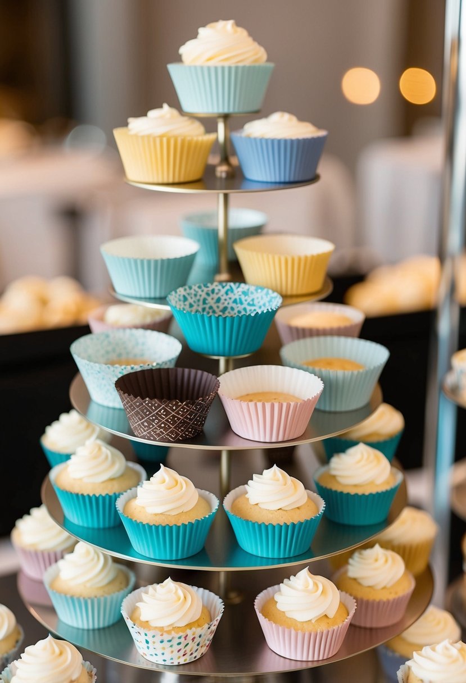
the teal cupcake liner @ [339, 380] depth value: 857 mm
camera-to-frosted cupcake @ [164, 148] distance: 873 mm
range the stacked cupcake liner @ [220, 87] to the tiered cupcake stand @ [224, 545]: 303 mm
depth reading for the tiered cupcake stand @ [224, 545]: 852 mm
depth of the blue cupcake liner @ [224, 316]: 838 mm
